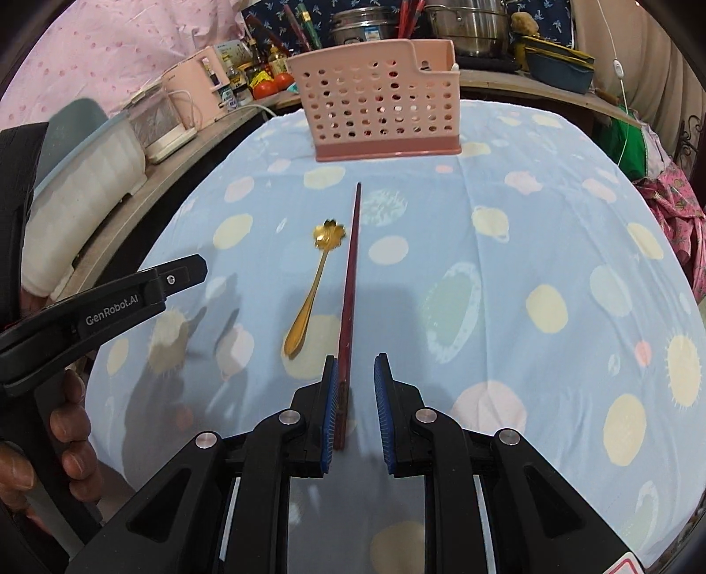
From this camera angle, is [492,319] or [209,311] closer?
[492,319]

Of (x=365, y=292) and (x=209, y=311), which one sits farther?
(x=209, y=311)

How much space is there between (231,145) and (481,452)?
0.666 meters

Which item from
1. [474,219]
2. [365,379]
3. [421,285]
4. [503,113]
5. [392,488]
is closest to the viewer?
[392,488]

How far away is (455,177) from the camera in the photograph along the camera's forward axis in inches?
9.56

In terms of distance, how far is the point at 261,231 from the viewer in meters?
0.256

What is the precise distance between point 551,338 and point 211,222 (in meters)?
0.355

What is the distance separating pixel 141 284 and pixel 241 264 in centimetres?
15.3

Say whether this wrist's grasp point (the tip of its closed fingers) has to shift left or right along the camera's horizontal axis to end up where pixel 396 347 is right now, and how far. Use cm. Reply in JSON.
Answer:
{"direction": "right", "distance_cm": 2.4}

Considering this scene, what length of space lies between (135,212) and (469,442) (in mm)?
493

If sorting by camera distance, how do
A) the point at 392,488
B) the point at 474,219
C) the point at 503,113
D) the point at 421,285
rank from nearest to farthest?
1. the point at 392,488
2. the point at 421,285
3. the point at 474,219
4. the point at 503,113

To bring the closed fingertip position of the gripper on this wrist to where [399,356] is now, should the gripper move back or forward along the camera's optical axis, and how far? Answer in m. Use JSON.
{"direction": "forward", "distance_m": 0.028}

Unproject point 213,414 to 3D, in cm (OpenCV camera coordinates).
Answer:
(-9.7, 8.1, 15.7)

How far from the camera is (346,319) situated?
0.582ft

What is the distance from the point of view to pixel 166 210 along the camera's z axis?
38.6 centimetres

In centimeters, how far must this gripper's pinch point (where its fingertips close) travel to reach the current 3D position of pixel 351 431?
3.7

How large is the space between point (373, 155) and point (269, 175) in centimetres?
13.6

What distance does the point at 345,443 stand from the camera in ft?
0.435

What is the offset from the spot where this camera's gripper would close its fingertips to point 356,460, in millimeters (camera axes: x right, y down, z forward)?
(0, 50, -2)

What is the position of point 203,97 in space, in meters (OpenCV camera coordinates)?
(-0.432, -0.568, 0.532)

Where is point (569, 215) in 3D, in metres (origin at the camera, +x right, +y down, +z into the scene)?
(0.198, -0.075, 0.186)

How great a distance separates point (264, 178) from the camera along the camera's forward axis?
320 mm

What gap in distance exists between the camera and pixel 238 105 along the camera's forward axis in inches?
29.13

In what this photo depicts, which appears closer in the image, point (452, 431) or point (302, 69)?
point (452, 431)

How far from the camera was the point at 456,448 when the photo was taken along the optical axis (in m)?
0.062

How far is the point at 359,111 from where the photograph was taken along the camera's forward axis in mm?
254

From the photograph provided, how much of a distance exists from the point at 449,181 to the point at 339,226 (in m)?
0.121
